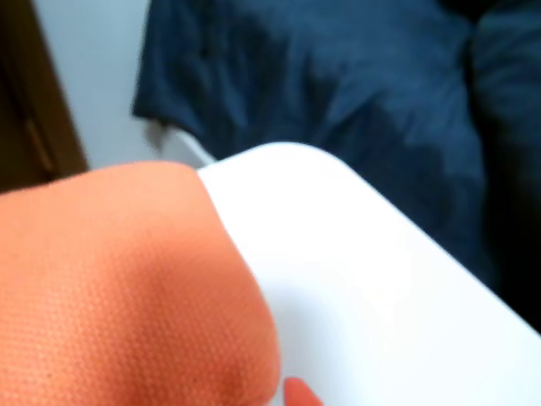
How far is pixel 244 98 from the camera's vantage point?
49.0cm

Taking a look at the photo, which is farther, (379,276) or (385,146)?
(385,146)

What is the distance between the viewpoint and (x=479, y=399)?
132mm

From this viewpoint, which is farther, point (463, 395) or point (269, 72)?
point (269, 72)

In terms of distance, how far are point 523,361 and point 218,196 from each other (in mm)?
125

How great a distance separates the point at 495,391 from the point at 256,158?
123 millimetres

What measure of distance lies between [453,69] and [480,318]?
289mm

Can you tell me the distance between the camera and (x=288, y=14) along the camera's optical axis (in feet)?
1.396

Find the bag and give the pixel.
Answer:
[73, 315]

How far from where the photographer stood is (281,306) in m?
0.139

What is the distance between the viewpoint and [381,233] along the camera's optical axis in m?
0.164

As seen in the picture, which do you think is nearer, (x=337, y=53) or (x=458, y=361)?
(x=458, y=361)

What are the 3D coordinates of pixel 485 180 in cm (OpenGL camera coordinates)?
(16.2, 1.7, -30.8)

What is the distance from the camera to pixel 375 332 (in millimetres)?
139

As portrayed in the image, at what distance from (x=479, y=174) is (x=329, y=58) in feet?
0.573

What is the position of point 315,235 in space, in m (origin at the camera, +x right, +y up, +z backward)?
(0.018, -0.013, -0.158)

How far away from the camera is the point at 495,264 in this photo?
309 millimetres

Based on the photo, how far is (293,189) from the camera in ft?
0.557
